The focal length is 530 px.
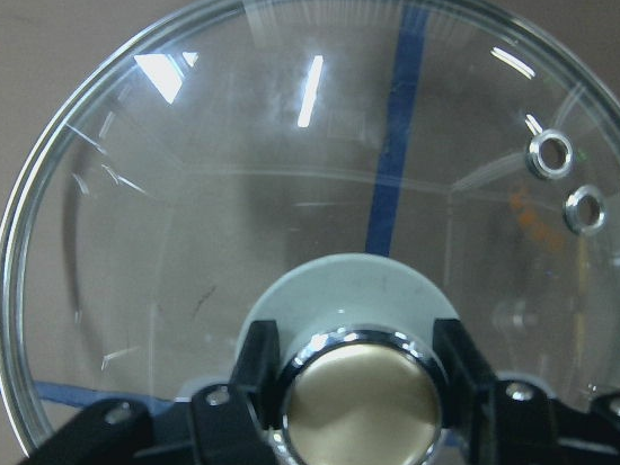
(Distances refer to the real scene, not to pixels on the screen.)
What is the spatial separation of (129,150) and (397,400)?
141mm

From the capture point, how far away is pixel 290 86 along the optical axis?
19.9cm

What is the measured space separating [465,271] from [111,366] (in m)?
0.157

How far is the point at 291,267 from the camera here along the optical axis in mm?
219

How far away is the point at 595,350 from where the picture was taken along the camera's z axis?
219 millimetres

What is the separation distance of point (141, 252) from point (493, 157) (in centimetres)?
14.6

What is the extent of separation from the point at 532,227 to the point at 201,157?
0.134 m

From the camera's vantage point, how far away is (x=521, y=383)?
11.1cm

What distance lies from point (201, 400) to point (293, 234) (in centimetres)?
11.2

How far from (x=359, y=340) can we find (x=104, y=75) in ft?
0.469

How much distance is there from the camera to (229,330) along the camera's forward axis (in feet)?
0.744

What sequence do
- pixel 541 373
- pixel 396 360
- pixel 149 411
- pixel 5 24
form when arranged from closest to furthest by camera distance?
pixel 149 411 → pixel 396 360 → pixel 5 24 → pixel 541 373

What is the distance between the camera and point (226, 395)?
11.1 centimetres

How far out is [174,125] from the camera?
0.668 ft

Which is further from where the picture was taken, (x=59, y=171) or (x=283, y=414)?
(x=59, y=171)

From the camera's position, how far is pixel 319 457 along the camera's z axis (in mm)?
129

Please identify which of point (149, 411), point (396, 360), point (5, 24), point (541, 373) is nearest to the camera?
point (149, 411)

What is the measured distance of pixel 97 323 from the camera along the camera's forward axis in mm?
226

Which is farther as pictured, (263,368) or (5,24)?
(5,24)

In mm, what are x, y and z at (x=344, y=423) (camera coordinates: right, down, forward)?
(8, 46, 127)

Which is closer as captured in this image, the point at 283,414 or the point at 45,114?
the point at 283,414

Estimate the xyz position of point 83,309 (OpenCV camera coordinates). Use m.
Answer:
(-0.095, 0.032, 0.225)

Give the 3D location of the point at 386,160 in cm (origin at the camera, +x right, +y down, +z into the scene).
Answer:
(3.0, -2.8, 20.6)
